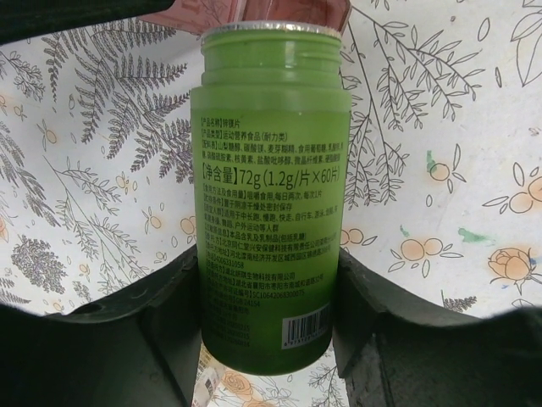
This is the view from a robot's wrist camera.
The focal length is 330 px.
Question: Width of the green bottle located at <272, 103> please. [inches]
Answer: 1.7

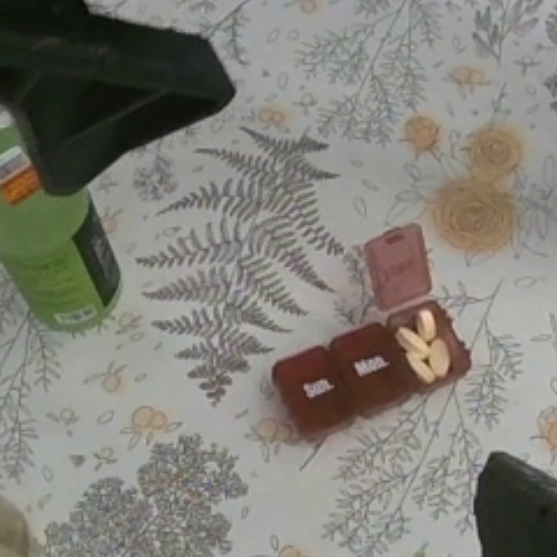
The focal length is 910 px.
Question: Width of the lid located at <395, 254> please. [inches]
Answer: 1.1

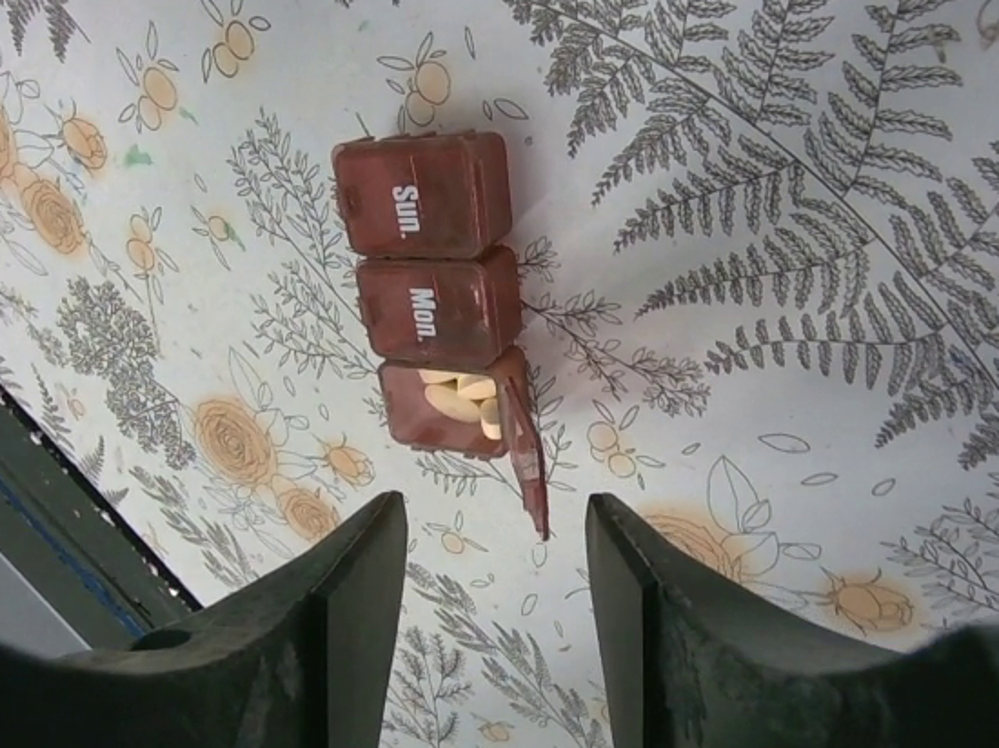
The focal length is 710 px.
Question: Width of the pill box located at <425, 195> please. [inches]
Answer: 1.1

